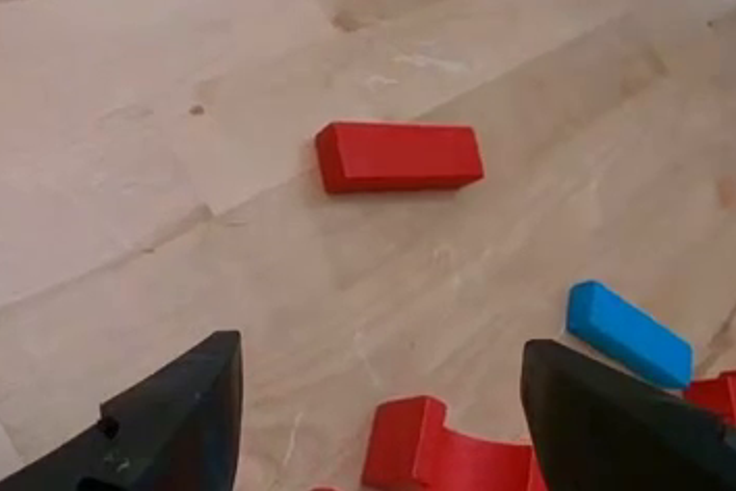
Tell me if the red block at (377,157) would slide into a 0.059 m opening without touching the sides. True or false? true
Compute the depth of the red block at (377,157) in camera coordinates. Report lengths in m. 0.270 m
